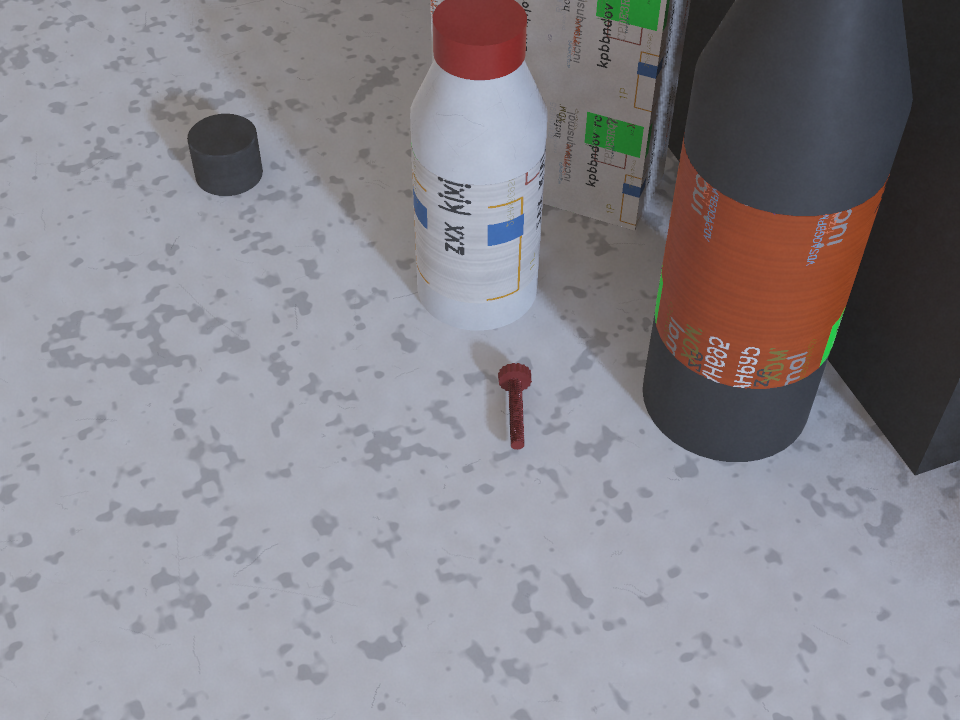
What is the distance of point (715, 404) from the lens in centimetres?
41.4

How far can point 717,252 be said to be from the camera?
1.208 feet

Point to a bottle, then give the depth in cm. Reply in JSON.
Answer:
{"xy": [478, 167], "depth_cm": 41.3}

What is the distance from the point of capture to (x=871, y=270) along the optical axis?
0.422m

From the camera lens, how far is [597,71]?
1.512 ft

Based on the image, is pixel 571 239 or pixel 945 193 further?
pixel 571 239

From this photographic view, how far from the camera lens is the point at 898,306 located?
41.3 cm

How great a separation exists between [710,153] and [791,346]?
0.244 ft

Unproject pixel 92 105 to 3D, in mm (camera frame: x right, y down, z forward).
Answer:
(-173, -114, 561)

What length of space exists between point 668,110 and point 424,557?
0.207m

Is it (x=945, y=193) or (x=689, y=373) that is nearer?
(x=945, y=193)

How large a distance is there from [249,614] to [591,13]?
9.33 inches

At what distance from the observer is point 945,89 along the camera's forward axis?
1.184 ft

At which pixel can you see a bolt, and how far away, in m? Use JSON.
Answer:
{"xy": [515, 385], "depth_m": 0.445}

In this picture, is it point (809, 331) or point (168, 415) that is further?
point (168, 415)

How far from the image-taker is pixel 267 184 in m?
0.527

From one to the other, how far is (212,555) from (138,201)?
0.588 ft

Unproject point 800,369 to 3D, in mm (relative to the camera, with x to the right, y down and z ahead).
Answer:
(103, 3, 401)

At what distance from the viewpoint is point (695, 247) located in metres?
0.375
